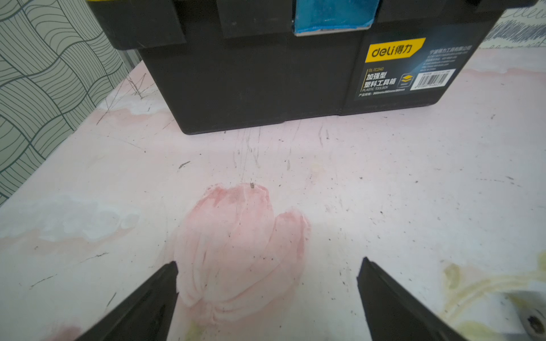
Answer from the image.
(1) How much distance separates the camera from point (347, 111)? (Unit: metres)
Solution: 0.239 metres
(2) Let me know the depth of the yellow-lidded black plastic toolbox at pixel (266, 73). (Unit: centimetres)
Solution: 18.8 centimetres
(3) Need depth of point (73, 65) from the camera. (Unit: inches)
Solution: 12.2 inches
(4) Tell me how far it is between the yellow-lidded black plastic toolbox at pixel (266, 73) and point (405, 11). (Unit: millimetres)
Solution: 120 millimetres
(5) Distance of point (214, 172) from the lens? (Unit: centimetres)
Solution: 20.5 centimetres
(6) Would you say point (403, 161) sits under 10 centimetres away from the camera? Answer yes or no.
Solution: no
